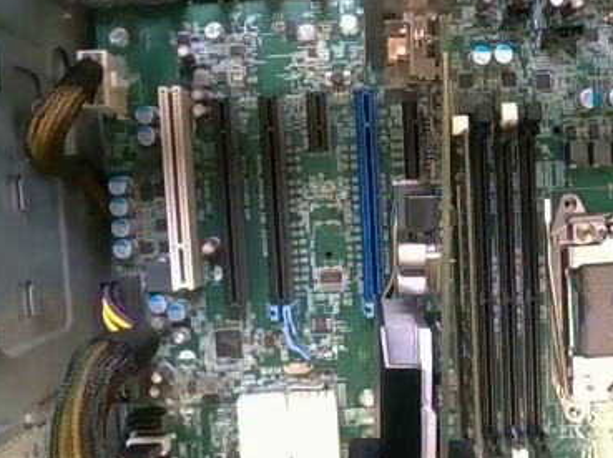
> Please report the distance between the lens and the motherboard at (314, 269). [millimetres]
291 mm
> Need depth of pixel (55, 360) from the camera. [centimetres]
25.8 cm
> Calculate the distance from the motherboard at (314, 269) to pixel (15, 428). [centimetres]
13.0 cm
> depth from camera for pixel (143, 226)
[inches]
11.6 in
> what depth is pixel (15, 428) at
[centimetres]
22.9 cm
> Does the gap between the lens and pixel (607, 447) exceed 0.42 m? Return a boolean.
false
